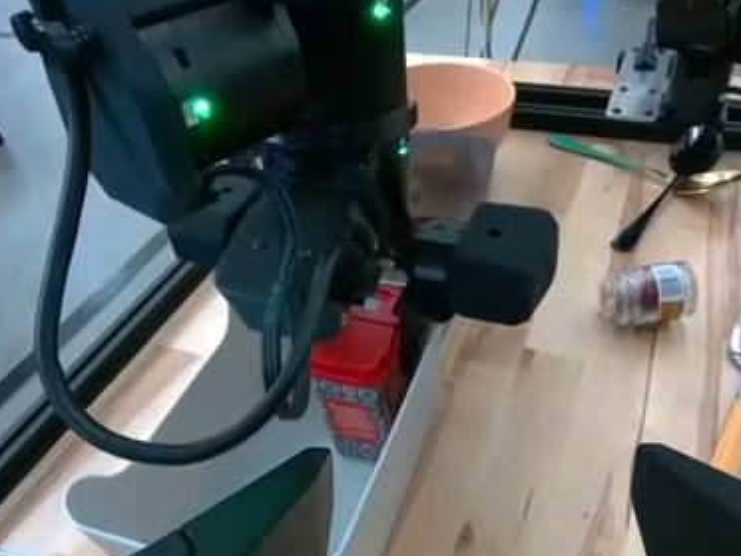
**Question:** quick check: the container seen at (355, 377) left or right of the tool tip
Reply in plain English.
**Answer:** From the hand's current position, the container is to the left.

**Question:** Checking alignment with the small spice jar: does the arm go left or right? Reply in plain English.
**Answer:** To bring the tool in line with the small spice jar, nudge it right.

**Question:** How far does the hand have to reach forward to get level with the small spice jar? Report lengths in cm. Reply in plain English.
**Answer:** In the gripper's forward direction, the gap from the tips to the small spice jar measures 33.8 centimetres.

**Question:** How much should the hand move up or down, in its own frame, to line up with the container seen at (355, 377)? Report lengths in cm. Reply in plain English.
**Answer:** In the gripper's own frame, the vertical correction needed to align with the container seen at (355, 377) is 6.7 centimetres down.

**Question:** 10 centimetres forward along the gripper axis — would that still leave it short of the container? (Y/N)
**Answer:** Y.

